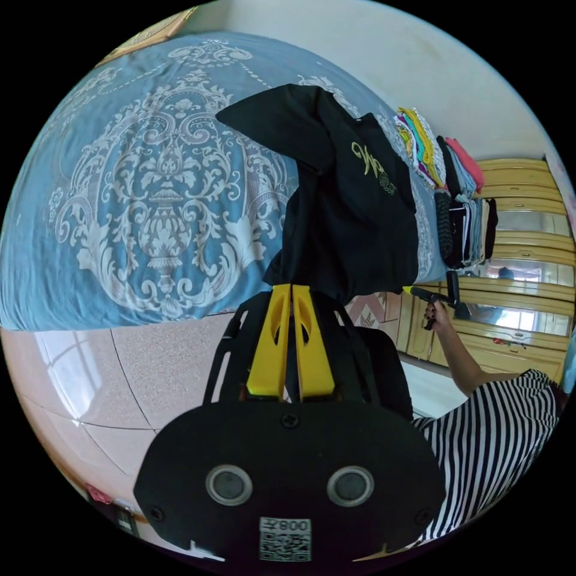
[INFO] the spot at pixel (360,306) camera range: 53.7 inches
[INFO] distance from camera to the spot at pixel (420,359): 61.1 inches
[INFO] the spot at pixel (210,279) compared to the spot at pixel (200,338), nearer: the spot at pixel (210,279)
